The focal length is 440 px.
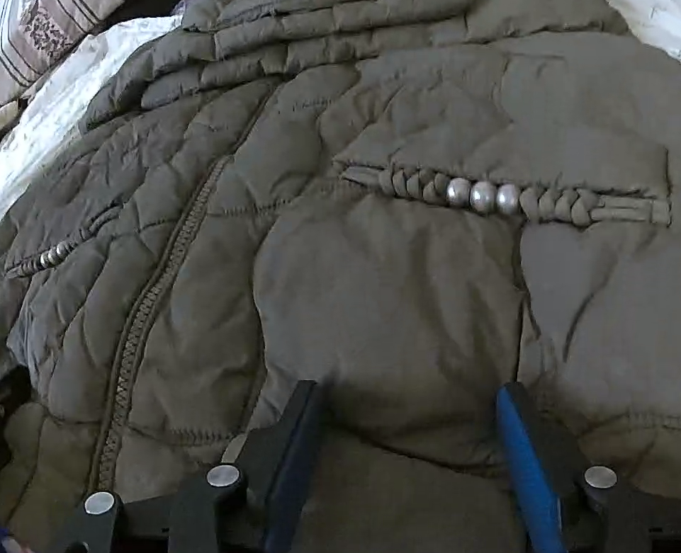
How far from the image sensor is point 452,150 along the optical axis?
0.550 feet

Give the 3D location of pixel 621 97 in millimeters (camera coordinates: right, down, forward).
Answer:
(126, -85, 158)

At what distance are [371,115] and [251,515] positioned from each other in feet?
0.644

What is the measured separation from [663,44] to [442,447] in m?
0.364

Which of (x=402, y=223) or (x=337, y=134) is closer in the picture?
(x=402, y=223)

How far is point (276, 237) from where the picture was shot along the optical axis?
159 millimetres

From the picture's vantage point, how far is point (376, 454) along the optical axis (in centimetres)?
10.5

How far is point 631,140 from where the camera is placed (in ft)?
0.453

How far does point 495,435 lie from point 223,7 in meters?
0.407

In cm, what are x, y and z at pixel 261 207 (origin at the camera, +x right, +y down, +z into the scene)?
(-3.3, -2.8, 17.7)

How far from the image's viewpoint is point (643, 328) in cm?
9.7

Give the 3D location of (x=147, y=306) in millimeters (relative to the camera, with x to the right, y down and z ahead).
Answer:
(-77, 12, 159)

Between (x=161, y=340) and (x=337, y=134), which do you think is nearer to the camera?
(x=161, y=340)

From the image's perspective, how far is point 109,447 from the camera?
130 mm

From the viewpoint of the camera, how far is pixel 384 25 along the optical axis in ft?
0.914

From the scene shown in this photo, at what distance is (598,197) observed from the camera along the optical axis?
0.424ft

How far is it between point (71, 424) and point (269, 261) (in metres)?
0.105

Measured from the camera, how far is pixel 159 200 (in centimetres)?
21.3

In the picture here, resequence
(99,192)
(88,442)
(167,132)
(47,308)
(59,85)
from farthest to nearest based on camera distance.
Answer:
(59,85), (167,132), (99,192), (47,308), (88,442)

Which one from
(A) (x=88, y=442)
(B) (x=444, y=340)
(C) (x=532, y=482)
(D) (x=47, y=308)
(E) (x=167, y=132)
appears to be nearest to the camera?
(C) (x=532, y=482)

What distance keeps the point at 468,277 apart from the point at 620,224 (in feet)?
0.184

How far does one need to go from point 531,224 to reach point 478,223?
0.73 inches

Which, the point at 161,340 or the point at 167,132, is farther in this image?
the point at 167,132
